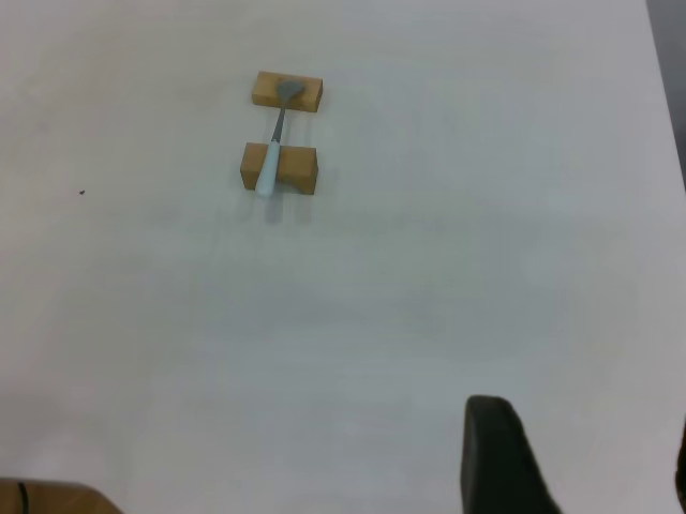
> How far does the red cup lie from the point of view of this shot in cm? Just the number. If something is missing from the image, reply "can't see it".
can't see it
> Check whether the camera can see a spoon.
Yes.
